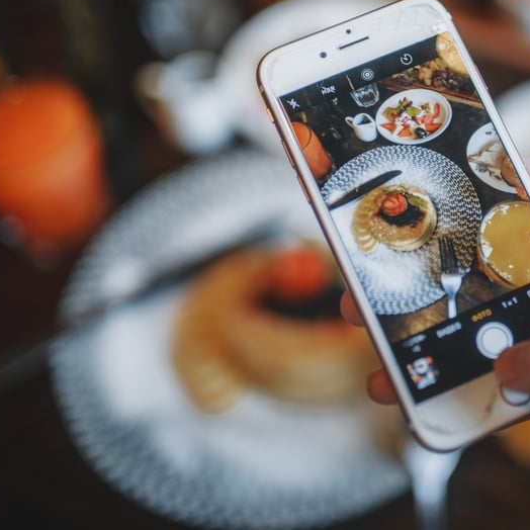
Is the camera closer to the blurred orange object at (35, 163) than to the smartphone at (422, 209)?
A: Yes
B: No
Answer:
B
I need to know which of point (301, 299) and point (461, 191) is farther from the camera.
A: point (461, 191)
B: point (301, 299)
Answer:
B
Distance of the smartphone at (422, 209) relative to the blurred pastry at (269, 331)?
A: 173 mm
B: 731 mm
C: 356 mm
D: 1501 mm
Answer:
A
how far is the blurred orange object at (35, 163) from point (188, 196) in real life
A: 295 mm
B: 86 mm
C: 160 mm
Answer:
B
Estimate the distance from the camera to the blurred pastry at (269, 331).
A: 453 mm
B: 1224 mm
C: 276 mm
D: 745 mm
Answer:
A
Camera distance of point (188, 196)?
A: 267 mm
B: 995 mm
C: 139 mm
D: 516 mm
Answer:
D
What's the camera's distance to point (214, 69)?
A: 2443 mm
B: 555 mm
C: 1164 mm
D: 264 mm
Answer:
B
